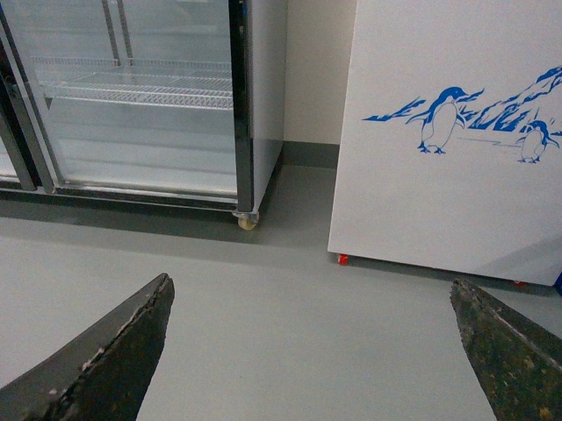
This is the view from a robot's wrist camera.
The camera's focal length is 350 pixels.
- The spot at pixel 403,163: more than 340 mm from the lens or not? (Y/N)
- Y
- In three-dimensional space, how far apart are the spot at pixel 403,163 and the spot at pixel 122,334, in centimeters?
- The direct distance between the spot at pixel 403,163 and the spot at pixel 122,334 works out to 69.7 cm.
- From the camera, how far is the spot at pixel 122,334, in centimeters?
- The z-distance from the camera to the spot at pixel 122,334 is 7.3 cm.
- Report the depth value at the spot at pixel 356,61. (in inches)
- Relative to the camera, the spot at pixel 356,61 sits at a depth of 25.0 in.
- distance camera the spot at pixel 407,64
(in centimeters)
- The spot at pixel 407,64 appears at a camera distance of 62.2 cm.
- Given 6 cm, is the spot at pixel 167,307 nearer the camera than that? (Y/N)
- N
